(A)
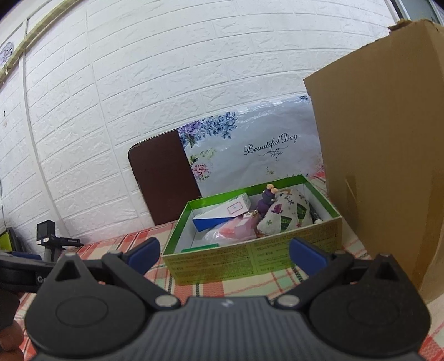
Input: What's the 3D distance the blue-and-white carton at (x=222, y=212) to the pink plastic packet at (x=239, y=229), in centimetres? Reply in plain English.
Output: The real-world distance between the blue-and-white carton at (x=222, y=212) and the pink plastic packet at (x=239, y=229) is approximately 8.5 centimeters.
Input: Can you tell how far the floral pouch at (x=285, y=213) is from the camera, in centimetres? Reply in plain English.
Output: Relative to the camera, the floral pouch at (x=285, y=213) sits at a depth of 32.7 centimeters.
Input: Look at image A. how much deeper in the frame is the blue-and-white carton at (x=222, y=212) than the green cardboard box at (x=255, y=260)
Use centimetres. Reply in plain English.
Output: The additional distance from the camera to the blue-and-white carton at (x=222, y=212), beyond the green cardboard box at (x=255, y=260), is 11.8 centimeters.
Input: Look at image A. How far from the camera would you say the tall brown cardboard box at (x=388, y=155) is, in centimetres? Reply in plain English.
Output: From where the picture was taken, the tall brown cardboard box at (x=388, y=155) is about 15.8 centimeters away.
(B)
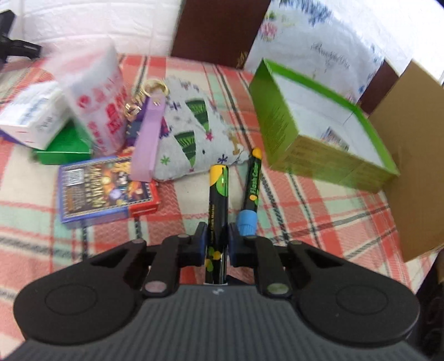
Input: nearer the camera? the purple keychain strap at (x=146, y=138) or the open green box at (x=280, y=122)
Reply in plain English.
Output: Between the open green box at (x=280, y=122) and the purple keychain strap at (x=146, y=138), the nearer to the camera turns out to be the purple keychain strap.
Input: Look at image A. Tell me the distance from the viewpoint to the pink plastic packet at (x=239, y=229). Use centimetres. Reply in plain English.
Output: The pink plastic packet at (x=239, y=229) has a depth from the camera of 32.3 centimeters.
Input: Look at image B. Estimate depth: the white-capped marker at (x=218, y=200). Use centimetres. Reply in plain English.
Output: Along the camera's viewing axis, the white-capped marker at (x=218, y=200) is 14.4 centimeters out.
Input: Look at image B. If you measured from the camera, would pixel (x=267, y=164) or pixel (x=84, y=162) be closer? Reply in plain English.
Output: Of the two, pixel (x=267, y=164) and pixel (x=84, y=162), the one nearest the camera is pixel (x=84, y=162).
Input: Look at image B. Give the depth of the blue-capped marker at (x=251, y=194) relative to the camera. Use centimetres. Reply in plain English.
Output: Looking through the camera, the blue-capped marker at (x=251, y=194) is about 20.4 centimeters away.
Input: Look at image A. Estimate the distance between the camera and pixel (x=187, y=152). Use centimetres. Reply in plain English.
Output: The camera's distance to pixel (x=187, y=152) comes out to 54.6 centimeters.
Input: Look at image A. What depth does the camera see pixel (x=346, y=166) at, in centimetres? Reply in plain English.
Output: The depth at pixel (x=346, y=166) is 28.3 centimeters.
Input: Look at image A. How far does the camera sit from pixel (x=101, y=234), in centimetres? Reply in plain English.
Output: Pixel (x=101, y=234) lies at roughly 60.5 centimeters from the camera.
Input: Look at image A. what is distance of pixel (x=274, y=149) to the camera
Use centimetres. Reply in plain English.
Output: Pixel (x=274, y=149) is at a depth of 57.5 centimeters.
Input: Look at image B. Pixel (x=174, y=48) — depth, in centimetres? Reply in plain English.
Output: Measured from the camera, pixel (x=174, y=48) is 36.8 centimeters away.
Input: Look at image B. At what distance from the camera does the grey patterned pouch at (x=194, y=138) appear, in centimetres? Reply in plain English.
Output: The grey patterned pouch at (x=194, y=138) is at a depth of 19.6 centimeters.
